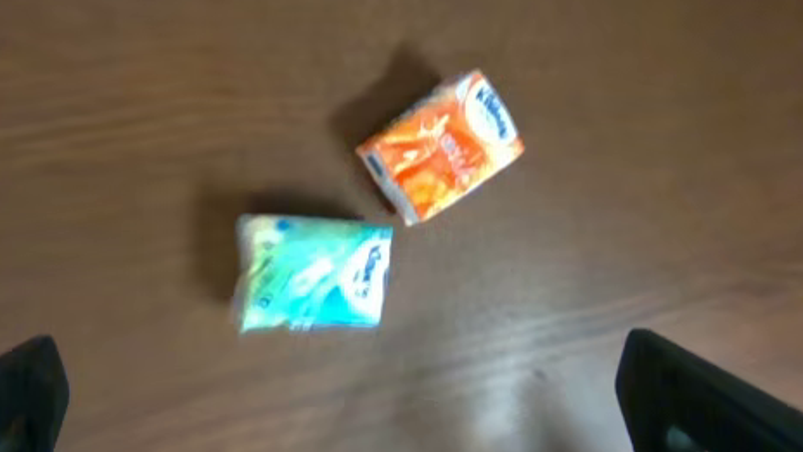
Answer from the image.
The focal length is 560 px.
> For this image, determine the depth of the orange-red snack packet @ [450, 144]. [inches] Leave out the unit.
11.3
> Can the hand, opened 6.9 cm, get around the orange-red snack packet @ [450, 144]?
Yes.
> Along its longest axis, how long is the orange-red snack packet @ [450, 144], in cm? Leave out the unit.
7.6
